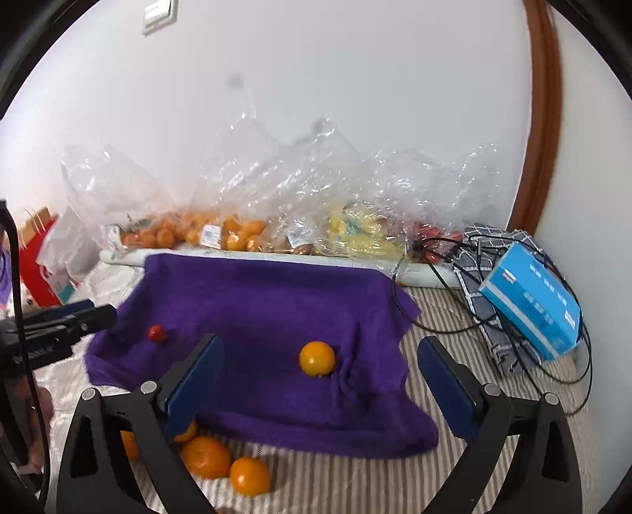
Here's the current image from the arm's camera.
Along the camera's viewing axis, the surface at (196, 288) is 12.4in out.
From the lens, the surface at (335, 324) is about 10.8in away.
Of the surface at (446, 263) and the surface at (510, 257), the one in front from the camera's view is the surface at (510, 257).
In terms of distance to the camera, between the surface at (142, 347) and the surface at (365, 422) the larger belongs to the surface at (142, 347).
The surface at (335, 324) lies at a distance from the surface at (196, 288) of about 8.0in.
The depth at the surface at (440, 417) is 7.2in.
Measured point to point, the surface at (510, 257) and the surface at (446, 263) are 3.8in apart.
